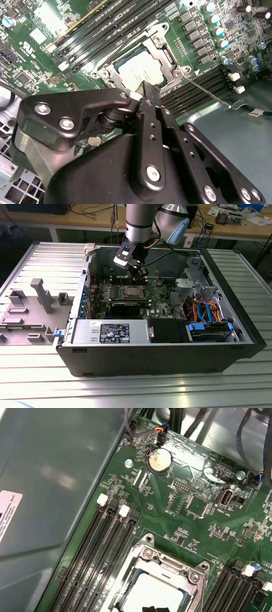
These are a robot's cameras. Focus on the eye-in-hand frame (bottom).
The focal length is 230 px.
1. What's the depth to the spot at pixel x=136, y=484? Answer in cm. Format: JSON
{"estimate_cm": 21.0}
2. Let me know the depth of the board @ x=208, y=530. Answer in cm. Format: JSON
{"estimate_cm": 20.4}
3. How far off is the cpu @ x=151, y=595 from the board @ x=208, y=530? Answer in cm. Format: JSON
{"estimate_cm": 7.6}
